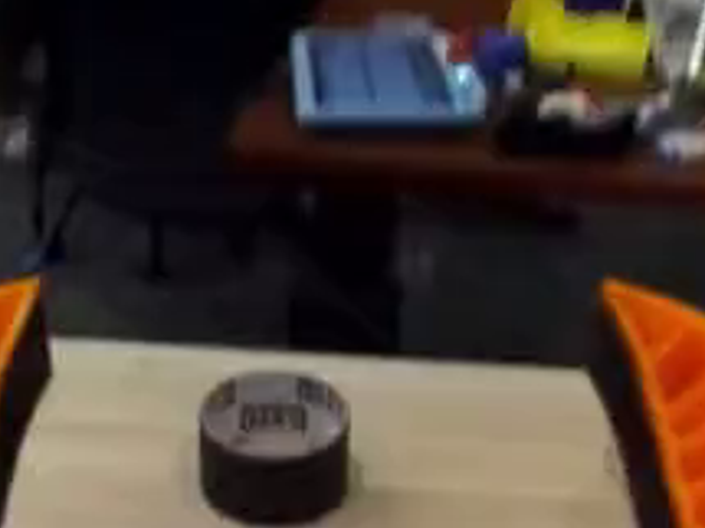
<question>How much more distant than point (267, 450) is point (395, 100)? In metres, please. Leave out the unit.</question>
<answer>0.81</answer>
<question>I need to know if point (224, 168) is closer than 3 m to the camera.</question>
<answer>Yep.</answer>
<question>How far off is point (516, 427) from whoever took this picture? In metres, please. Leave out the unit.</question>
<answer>0.75</answer>
